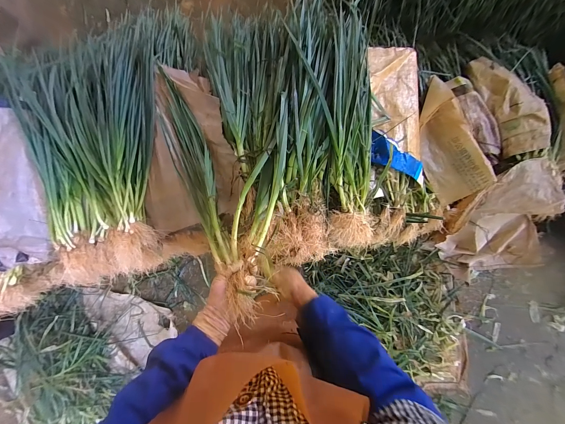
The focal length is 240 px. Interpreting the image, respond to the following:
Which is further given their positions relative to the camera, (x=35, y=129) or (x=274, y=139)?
(x=35, y=129)

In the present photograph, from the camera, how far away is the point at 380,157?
733 millimetres

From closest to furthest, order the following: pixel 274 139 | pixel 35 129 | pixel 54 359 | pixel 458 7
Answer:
pixel 274 139 → pixel 35 129 → pixel 458 7 → pixel 54 359

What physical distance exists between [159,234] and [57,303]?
1.084m

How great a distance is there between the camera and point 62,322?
1318 mm

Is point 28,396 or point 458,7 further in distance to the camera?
point 28,396

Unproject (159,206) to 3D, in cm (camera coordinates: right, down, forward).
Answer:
(-41.5, -1.9, 81.7)

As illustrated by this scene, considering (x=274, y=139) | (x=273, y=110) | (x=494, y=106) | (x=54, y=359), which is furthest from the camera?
(x=54, y=359)

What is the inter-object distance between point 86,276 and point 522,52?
1.870m

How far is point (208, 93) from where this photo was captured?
0.780 m

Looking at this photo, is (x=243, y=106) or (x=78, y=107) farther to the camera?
(x=78, y=107)

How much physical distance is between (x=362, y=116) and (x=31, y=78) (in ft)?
3.493

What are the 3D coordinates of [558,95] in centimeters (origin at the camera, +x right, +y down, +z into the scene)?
(111.2, -46.7, 97.7)

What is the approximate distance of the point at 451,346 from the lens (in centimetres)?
132.7

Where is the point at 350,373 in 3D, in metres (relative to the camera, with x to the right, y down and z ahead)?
(0.111, 0.264, 0.397)

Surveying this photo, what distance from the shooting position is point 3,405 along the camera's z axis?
1.381m

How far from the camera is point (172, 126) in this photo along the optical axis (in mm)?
763

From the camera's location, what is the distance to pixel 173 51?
845 mm

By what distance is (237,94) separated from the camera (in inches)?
28.63

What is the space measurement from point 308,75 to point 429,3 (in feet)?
2.850

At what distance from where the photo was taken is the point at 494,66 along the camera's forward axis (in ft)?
3.232

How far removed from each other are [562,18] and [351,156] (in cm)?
122.9

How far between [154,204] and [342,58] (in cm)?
74.7
